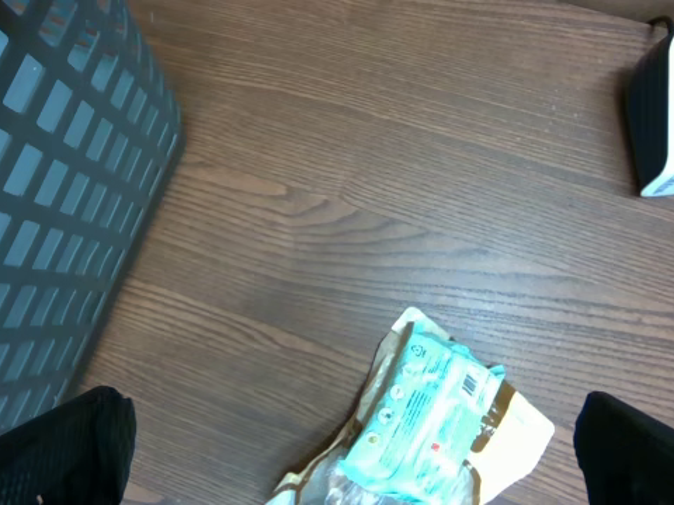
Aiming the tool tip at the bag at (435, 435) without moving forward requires 6.6 cm right and 19.4 cm down.
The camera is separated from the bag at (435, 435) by 33.3 cm.
